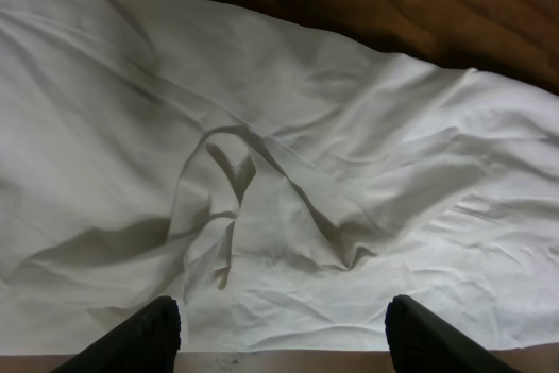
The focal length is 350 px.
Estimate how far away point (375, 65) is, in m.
0.179
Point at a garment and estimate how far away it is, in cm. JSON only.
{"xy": [250, 168], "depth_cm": 18.0}
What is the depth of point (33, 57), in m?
0.140
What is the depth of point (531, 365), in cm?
30.4
